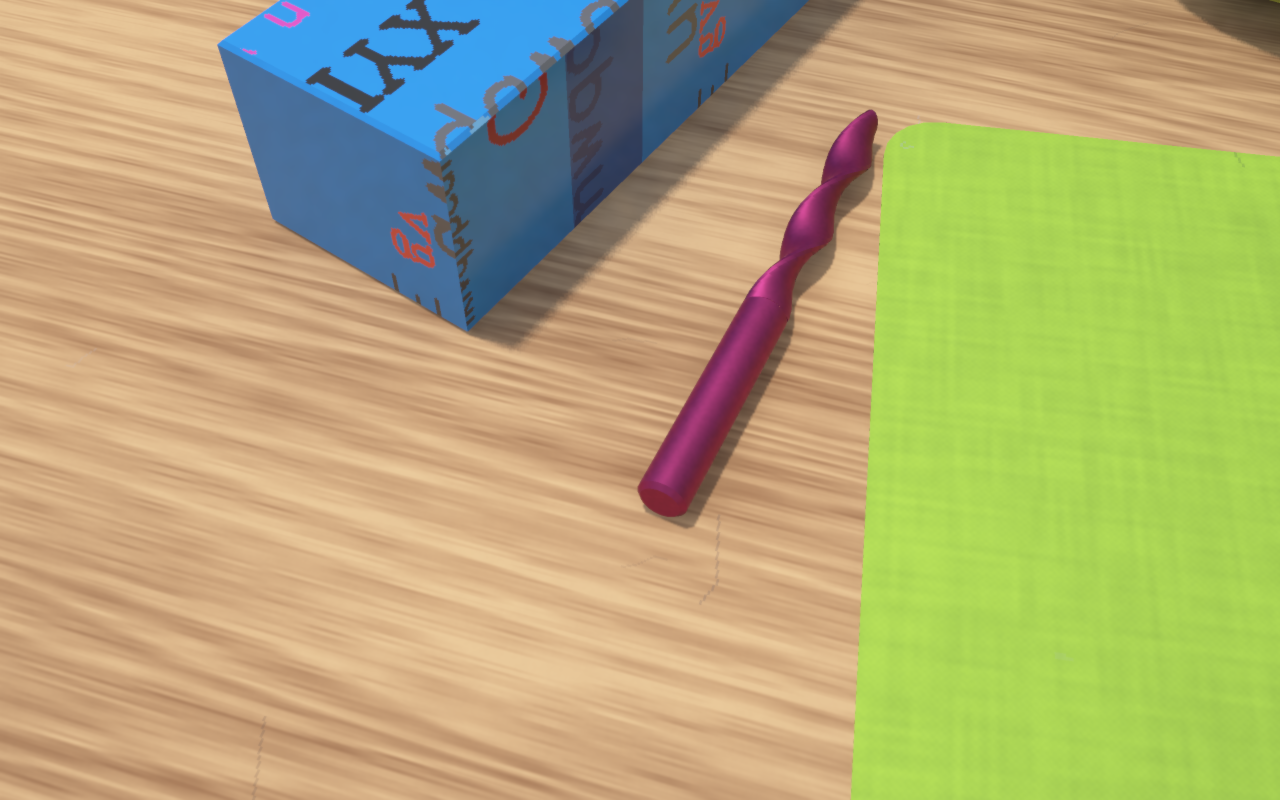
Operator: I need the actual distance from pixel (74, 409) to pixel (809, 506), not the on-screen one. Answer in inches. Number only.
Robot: 4.8
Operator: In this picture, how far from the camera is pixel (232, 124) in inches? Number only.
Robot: 10.0
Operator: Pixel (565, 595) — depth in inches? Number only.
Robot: 7.5
